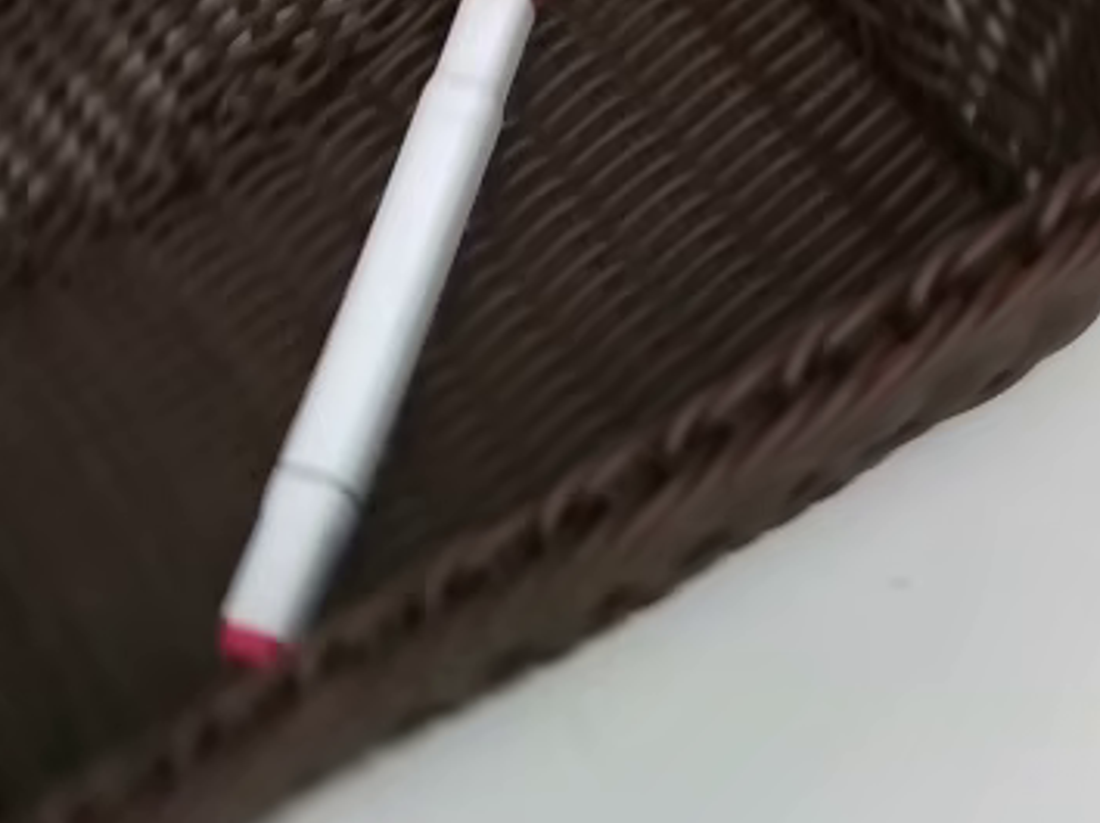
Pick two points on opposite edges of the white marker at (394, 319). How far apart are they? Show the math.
True size ≈ 1.7 cm
Endpoints: (344, 299), (425, 331)
Size in pixels = √((425 − 344)² + (331 − 299)²) = 87 px
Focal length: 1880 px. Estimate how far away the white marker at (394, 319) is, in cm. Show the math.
Distance = focal length × true size / size in pixels = 1880 × 1.7 / 87 = 36.7 cm
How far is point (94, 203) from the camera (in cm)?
39.3
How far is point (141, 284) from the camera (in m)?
0.392
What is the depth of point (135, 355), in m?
0.388
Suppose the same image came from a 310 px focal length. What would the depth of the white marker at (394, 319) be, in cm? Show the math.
Distance = focal length × true size / size in pixels = 310 × 1.7 / 87 = 6.1 cm
